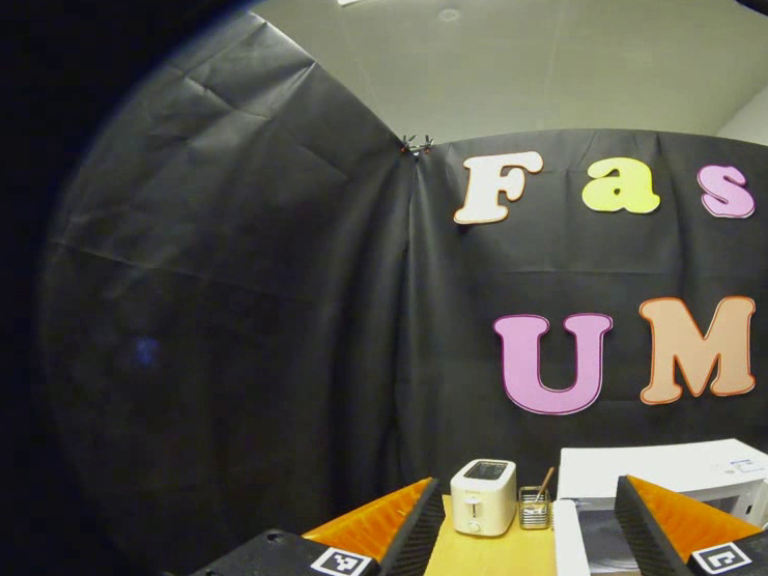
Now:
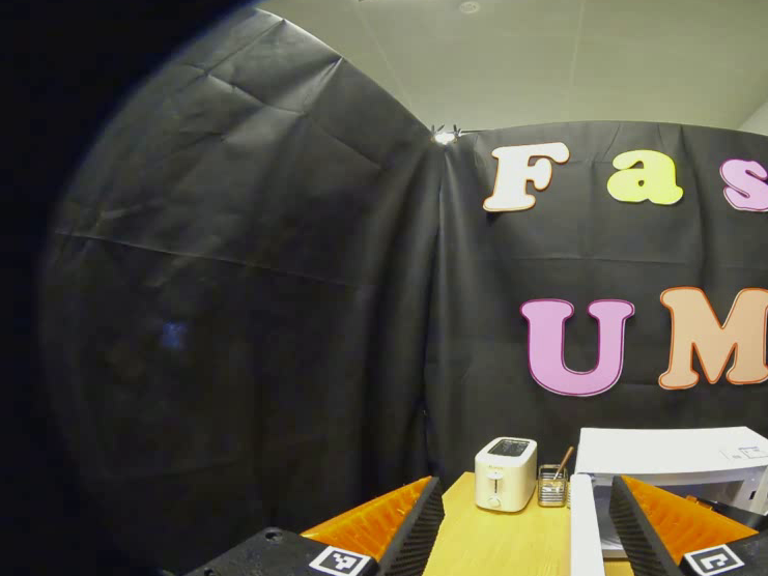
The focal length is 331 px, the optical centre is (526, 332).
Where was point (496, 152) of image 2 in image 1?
[468, 163]
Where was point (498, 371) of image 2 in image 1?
[471, 390]
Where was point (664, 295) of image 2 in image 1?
[643, 307]
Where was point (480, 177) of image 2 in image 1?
[451, 189]
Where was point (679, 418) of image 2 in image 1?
[663, 433]
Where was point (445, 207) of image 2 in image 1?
[414, 220]
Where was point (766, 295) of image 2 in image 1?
[748, 303]
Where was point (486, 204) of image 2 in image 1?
[457, 216]
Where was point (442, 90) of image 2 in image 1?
[415, 99]
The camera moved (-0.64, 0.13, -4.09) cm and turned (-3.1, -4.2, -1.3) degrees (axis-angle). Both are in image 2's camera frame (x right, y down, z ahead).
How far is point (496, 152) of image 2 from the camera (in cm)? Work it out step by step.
Match in image 1: (468, 163)
Lens distortion: too large to triangulate
Depth by eye ≈ 100.6 cm
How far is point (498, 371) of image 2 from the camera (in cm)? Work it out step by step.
Match in image 1: (471, 390)
Lens distortion: too large to triangulate
Depth by eye ≈ 96.8 cm
